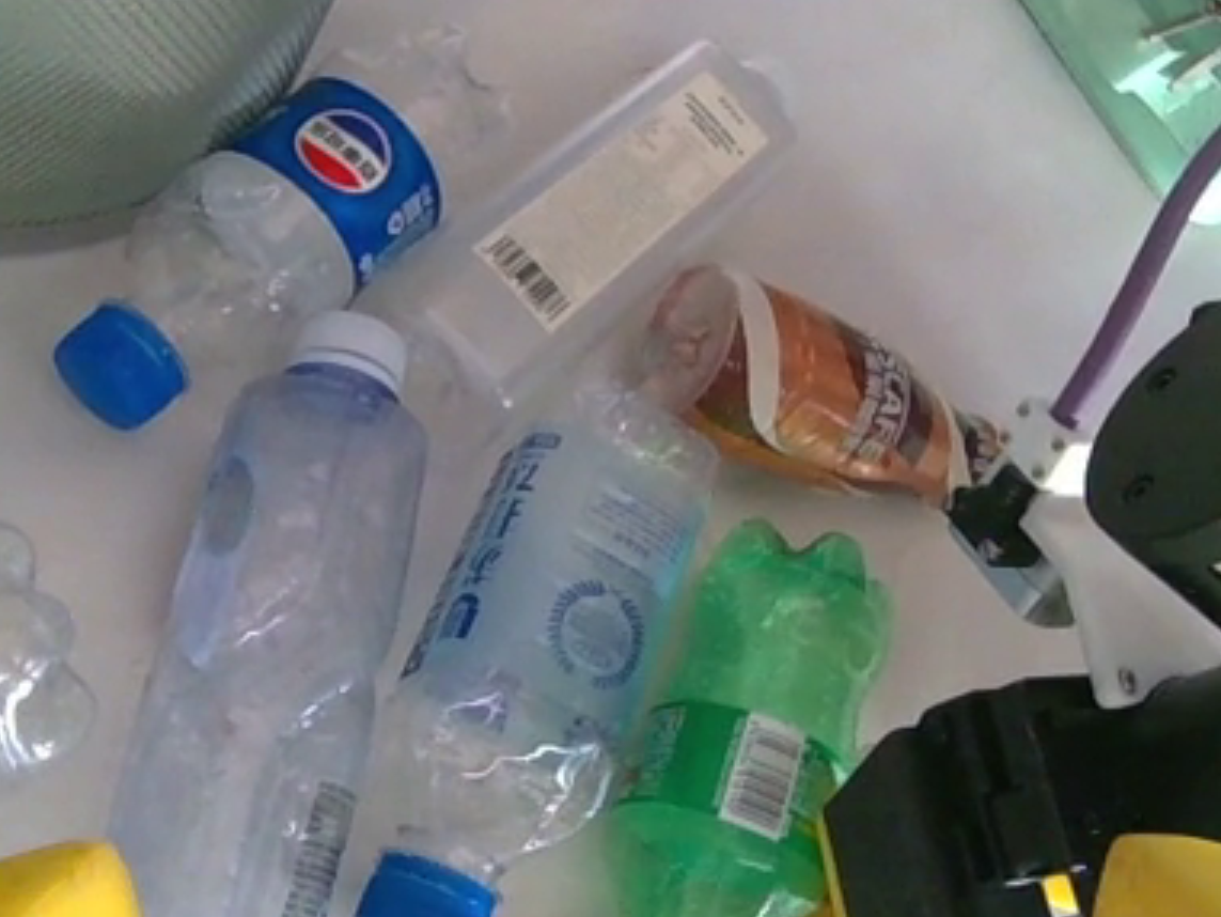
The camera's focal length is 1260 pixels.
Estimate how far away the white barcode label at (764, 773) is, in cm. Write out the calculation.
Real size ≈ 2.9 cm
Edge pixels: (750, 829), (778, 724)
Size in the image = √((778 - 750)² + (829 - 724)²) = 109 px
Distance = focal length × real size / size in the image = 1260 × 2.9 / 109 = 33.5 cm
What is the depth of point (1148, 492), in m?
0.215
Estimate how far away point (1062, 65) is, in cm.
63.0
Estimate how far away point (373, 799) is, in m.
0.314
